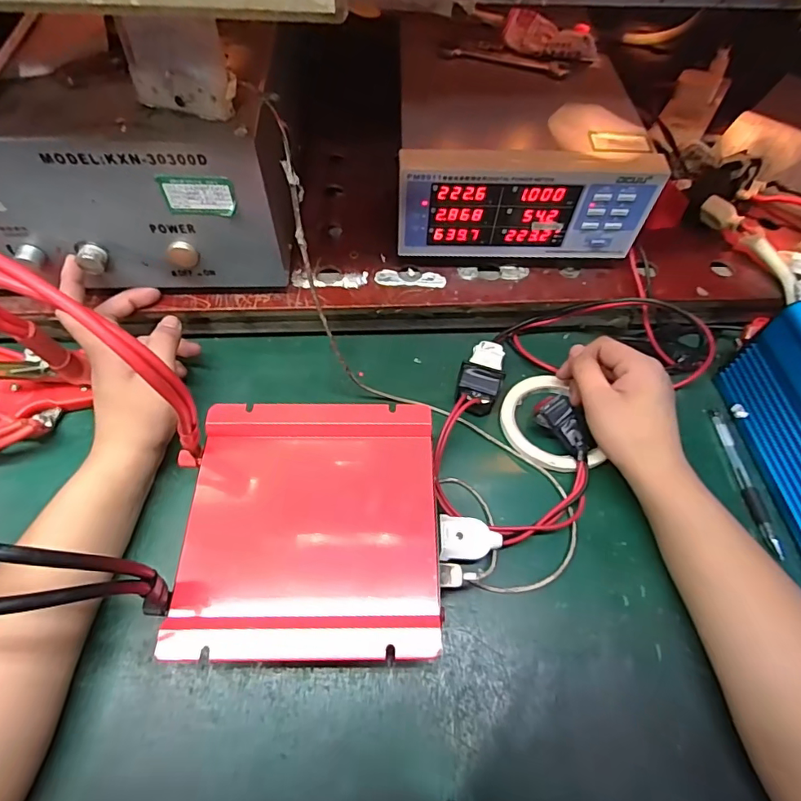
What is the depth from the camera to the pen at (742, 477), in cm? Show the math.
Edge pixels: (714, 411), (779, 560)
Real span parallel to the image plane ~ 14.0 cm
Apparent span = sqrt((779 - 714)**2 + (560 - 411)**2) = 163 px
Focal length ~ 470 px
Distance = focal length * real span / apparent span = 470 * 14.0 / 163 = 40.4 cm
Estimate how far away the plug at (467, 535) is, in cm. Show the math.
Edge pixels: (440, 538), (503, 538)
Real span parallel to the image plane ~ 4.8 cm
Apparent span = 503 - 440 = 63 px
Distance = focal length * real span / apparent span = 470 * 4.8 / 63 = 35.8 cm
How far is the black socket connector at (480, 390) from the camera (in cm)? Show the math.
Edge pixels: (484, 366), (471, 414)
Real span parallel to the image plane ~ 4.5 cm
Apparent span = sqrt((484 - 471)**2 + (414 - 366)**2) = 50 px
Distance = focal length * real span / apparent span = 470 * 4.5 / 50 = 42.3 cm
